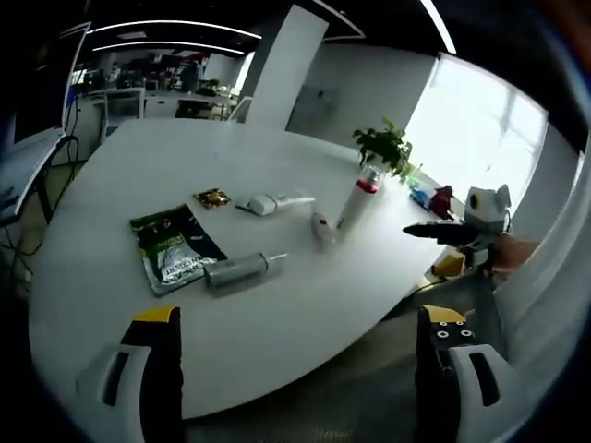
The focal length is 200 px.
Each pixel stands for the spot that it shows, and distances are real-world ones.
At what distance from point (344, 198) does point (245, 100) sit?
157.4 centimetres

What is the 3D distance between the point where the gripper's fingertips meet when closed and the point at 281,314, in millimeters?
130

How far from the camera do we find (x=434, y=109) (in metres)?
1.794

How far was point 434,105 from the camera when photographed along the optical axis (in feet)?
5.831

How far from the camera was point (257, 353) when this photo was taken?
179mm

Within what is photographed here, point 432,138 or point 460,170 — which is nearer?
point 460,170

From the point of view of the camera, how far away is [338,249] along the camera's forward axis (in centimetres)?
38.7

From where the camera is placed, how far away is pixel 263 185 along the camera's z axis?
0.497 meters

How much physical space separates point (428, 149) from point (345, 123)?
1378 millimetres

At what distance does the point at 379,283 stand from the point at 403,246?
220 mm

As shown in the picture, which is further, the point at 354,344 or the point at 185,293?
the point at 354,344

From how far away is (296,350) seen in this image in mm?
197

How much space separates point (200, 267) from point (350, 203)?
29.9 cm

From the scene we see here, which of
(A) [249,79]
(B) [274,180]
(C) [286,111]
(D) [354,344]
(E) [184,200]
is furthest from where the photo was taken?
(C) [286,111]

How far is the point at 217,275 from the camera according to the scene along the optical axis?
21.8 cm

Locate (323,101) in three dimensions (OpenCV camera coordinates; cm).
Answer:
(42.6, -215.3, 300.9)

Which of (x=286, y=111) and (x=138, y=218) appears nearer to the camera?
(x=138, y=218)

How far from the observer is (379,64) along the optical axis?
211.8cm

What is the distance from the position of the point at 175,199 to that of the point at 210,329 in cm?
26.4

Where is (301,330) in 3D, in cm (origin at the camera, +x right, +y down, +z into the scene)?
(0.2, 13.9, 22.1)

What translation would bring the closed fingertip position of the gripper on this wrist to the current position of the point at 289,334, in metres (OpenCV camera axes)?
(-0.010, 0.089, 0.088)

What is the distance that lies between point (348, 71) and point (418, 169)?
94.46 inches

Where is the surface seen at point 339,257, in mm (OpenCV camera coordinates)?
(76, 70, 367)

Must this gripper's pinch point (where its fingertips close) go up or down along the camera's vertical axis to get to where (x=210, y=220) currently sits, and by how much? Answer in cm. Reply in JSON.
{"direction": "up", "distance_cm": 5.3}

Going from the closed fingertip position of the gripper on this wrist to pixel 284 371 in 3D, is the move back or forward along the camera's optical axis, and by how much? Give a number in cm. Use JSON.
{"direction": "forward", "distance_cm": 4.6}

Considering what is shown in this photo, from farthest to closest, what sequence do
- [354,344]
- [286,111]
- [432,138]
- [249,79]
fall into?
[286,111] → [249,79] → [432,138] → [354,344]

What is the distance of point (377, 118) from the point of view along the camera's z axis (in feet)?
7.919
